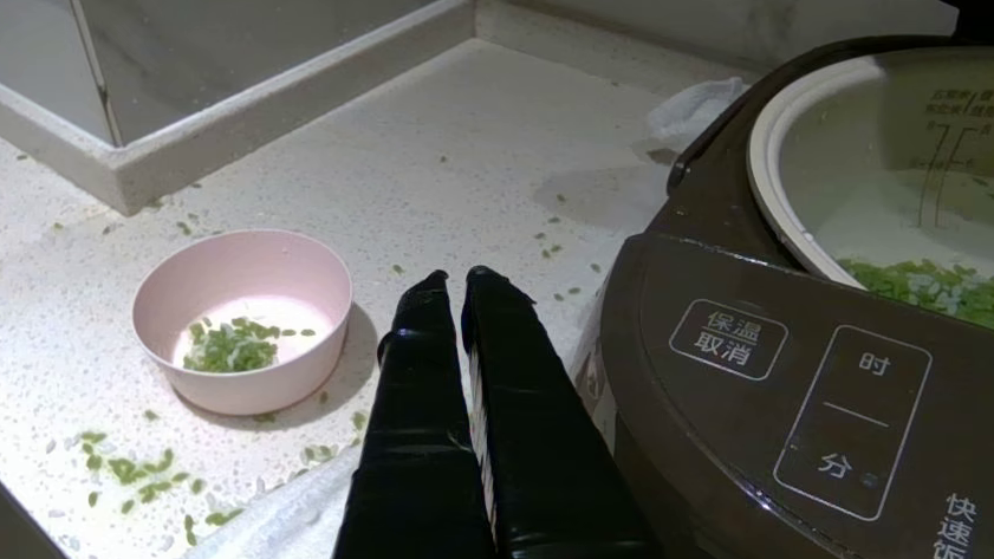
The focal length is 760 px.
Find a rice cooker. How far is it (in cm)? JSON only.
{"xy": [891, 460], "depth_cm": 14.8}
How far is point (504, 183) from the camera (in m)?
0.560
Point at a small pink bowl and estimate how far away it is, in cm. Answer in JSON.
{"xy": [266, 277], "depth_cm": 45.9}
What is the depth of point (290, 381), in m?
0.384
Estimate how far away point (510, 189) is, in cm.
55.5
